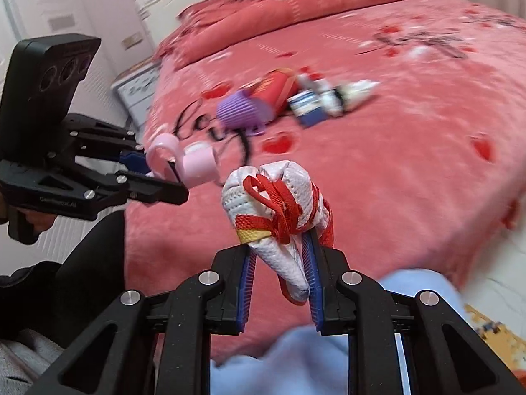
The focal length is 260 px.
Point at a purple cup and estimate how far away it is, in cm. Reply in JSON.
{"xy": [238, 112], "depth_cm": 39.9}
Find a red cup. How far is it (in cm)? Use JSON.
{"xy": [270, 95], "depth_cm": 40.1}
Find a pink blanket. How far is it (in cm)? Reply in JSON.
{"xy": [423, 170], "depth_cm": 27.5}
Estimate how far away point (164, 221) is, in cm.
30.4
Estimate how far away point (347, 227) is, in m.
0.25
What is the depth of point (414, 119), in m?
0.33
